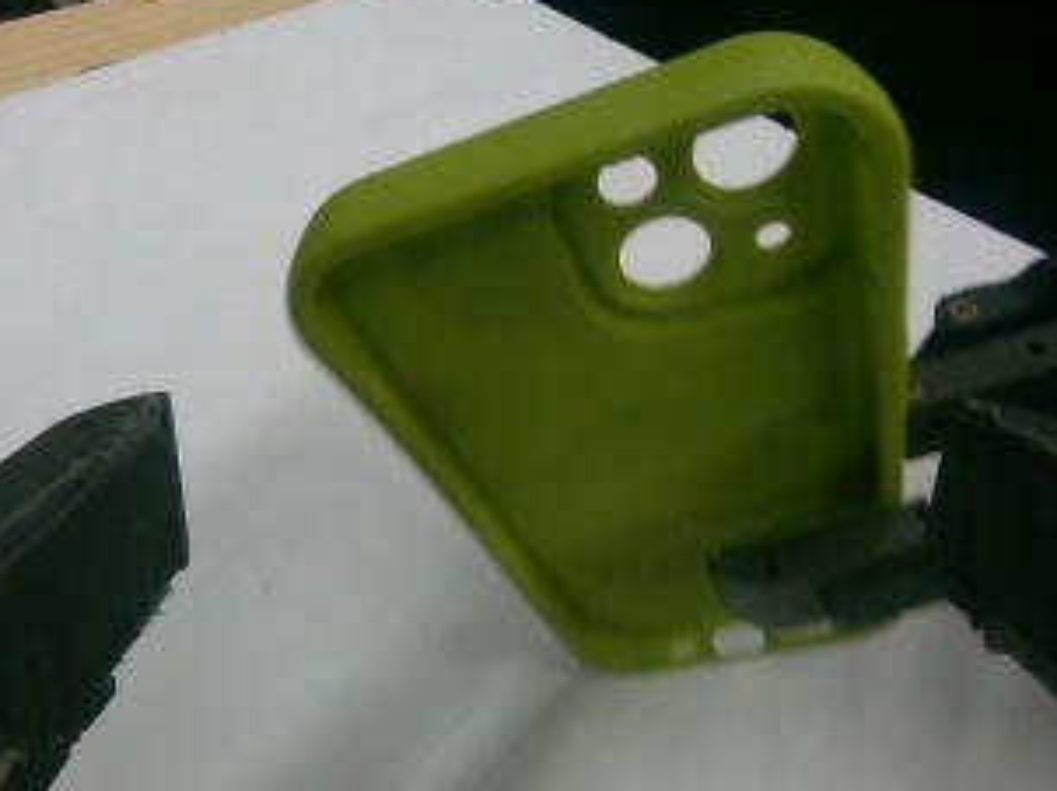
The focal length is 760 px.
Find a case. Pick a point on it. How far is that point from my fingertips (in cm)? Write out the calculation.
Where the fingertips would meet: at (555, 414), depth ≈ 11.2 cm
Case: at (621, 386), depth ≈ 11.0 cm
Ahead = object depth - fingertip depth = 11.0 - 11.2 = -0.2 cm
Right of the fingertips ≈ 0.9 cm
Down from the fingertips ≈ -0.4 cm
Distance = √(ahead² + right² + down²) = √((-0.2)² + 0.9² + (-0.4)²) = 1.0 cm
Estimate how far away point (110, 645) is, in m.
0.07
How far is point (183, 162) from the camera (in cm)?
30.9
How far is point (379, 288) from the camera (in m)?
0.10
